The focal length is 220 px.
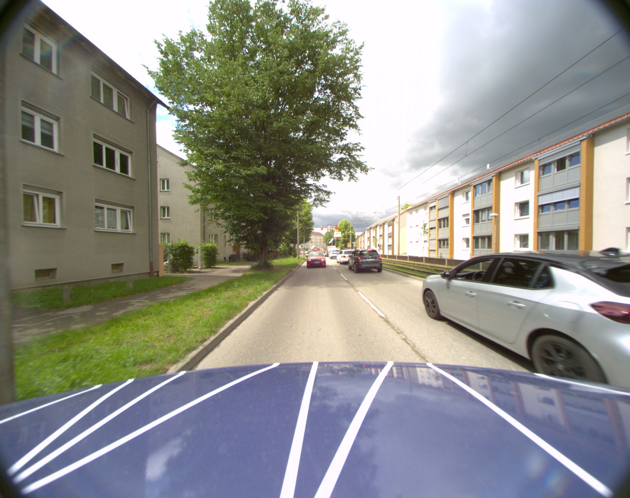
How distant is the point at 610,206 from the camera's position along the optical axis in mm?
12537

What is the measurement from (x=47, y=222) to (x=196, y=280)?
5762 mm

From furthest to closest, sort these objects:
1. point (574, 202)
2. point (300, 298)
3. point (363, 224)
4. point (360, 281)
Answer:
point (363, 224)
point (574, 202)
point (360, 281)
point (300, 298)

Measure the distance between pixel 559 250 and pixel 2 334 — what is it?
26.7 metres

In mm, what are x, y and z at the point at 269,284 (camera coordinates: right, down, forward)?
(-2022, 1423, 9511)

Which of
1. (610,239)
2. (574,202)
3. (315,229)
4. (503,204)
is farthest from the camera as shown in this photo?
(315,229)

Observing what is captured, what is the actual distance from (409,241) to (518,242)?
70.9ft

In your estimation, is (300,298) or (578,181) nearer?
(300,298)

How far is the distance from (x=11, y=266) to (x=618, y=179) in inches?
1047

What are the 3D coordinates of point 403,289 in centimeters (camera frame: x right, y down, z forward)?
(366, 159, 927)

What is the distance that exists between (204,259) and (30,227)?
34.1 ft

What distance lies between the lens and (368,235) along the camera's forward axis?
71408 mm

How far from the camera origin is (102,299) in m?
6.64

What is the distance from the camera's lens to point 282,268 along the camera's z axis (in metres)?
19.0

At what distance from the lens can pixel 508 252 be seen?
1926 centimetres

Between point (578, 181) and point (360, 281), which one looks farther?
point (578, 181)

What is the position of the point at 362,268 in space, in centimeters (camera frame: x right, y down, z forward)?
(279, 103, 1346)

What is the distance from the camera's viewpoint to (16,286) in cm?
661

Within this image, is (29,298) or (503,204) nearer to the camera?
(29,298)

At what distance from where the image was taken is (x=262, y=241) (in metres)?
13.9

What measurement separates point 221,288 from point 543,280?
8438 mm

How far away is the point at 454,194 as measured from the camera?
26.6 m

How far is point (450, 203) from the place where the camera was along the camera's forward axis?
2678 cm
